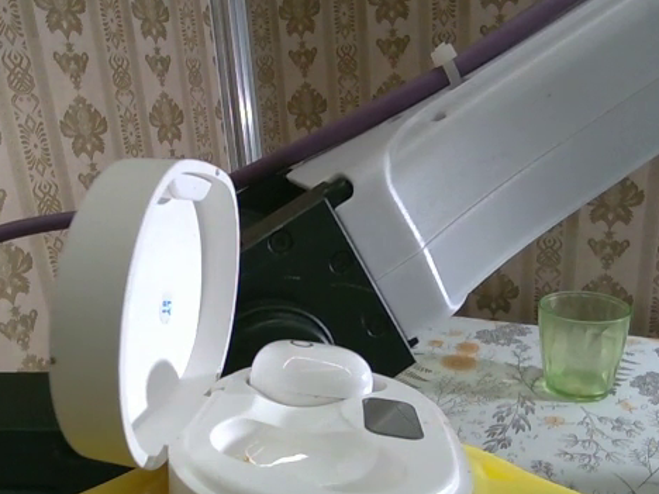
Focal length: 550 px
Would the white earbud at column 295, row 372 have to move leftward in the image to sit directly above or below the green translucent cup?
no
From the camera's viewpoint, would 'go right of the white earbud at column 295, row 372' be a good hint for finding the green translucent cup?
yes
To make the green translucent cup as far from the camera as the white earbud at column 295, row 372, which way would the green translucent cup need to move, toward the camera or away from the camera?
toward the camera
